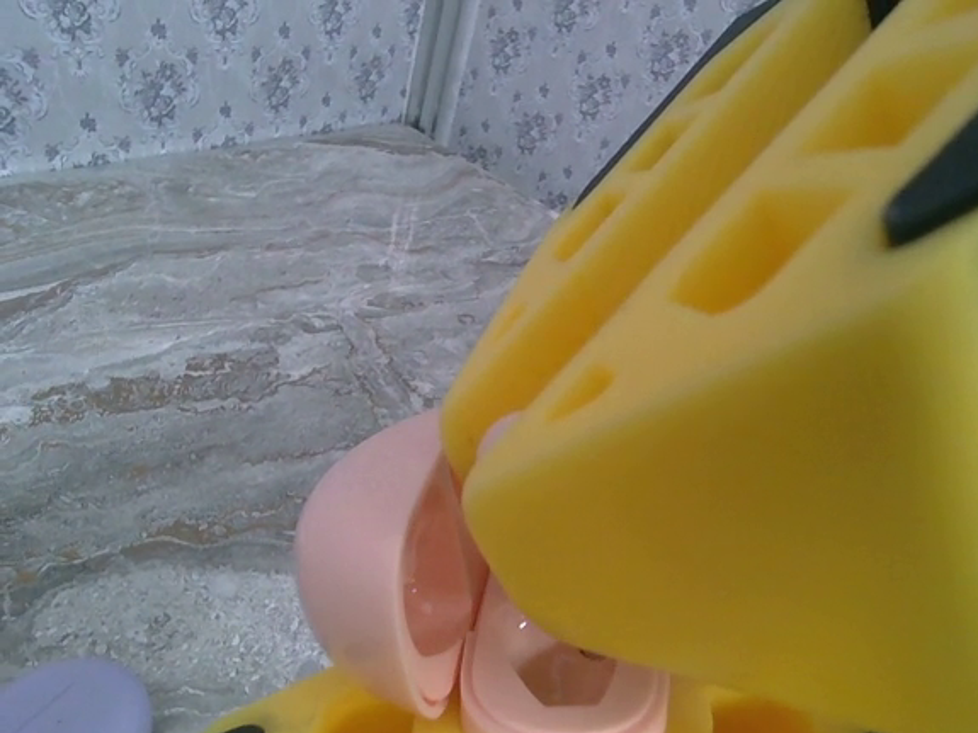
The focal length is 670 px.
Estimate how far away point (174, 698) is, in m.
0.24
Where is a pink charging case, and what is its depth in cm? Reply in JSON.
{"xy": [546, 723], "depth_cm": 5.8}
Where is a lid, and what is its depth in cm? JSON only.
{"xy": [378, 577], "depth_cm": 5.5}
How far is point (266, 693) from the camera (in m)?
0.25
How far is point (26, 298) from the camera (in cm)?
36.2
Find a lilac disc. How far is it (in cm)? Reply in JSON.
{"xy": [60, 727], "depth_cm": 20.7}
